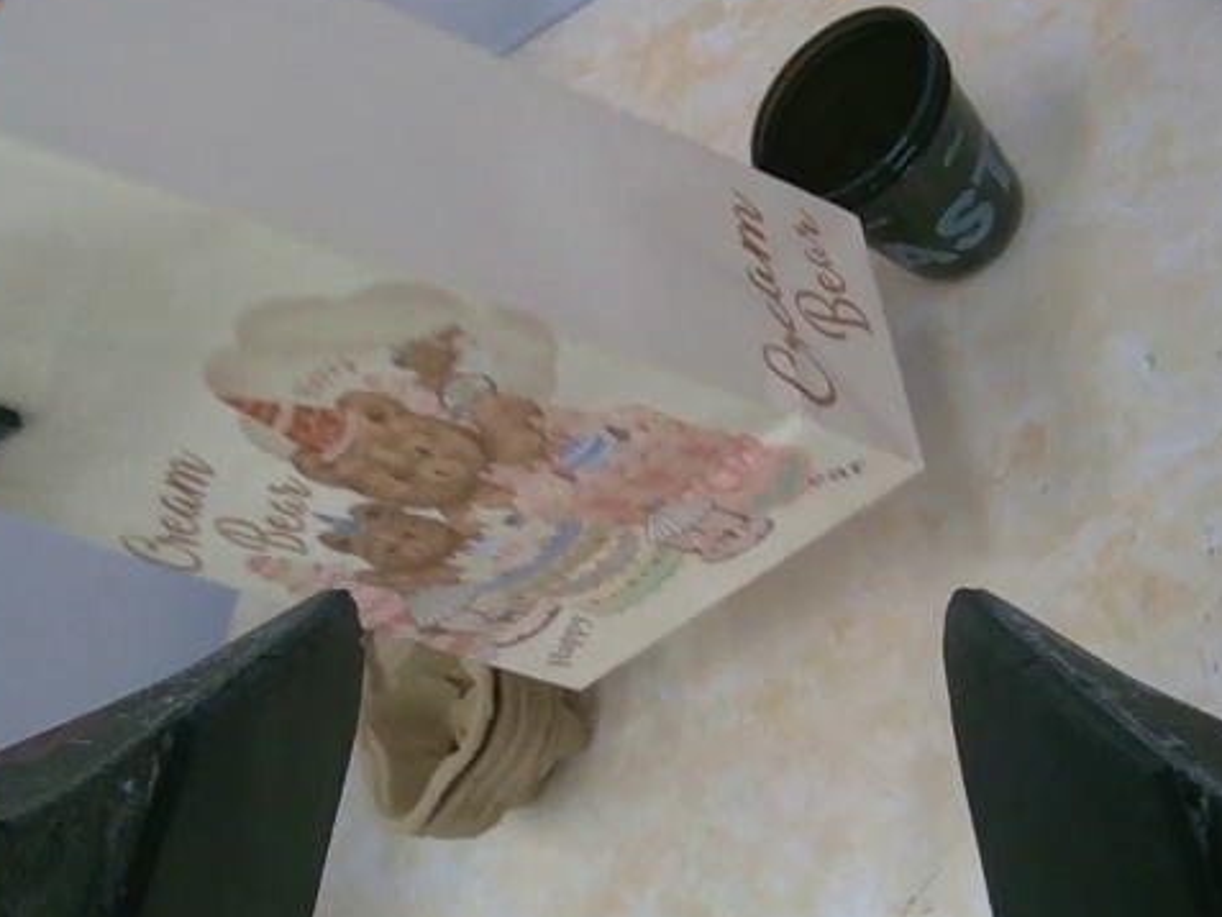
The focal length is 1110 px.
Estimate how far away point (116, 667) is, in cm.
86.9
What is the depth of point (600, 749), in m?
0.57
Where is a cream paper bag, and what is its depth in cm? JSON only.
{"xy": [436, 352], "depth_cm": 29.2}
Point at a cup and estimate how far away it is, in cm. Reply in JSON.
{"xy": [874, 134], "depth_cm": 46.4}
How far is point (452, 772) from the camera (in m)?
0.51
